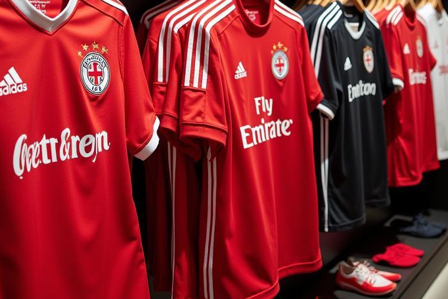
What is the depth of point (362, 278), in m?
3.059
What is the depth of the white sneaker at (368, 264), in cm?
317.8
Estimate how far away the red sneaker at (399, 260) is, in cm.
344.1
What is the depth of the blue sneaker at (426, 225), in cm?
399.6
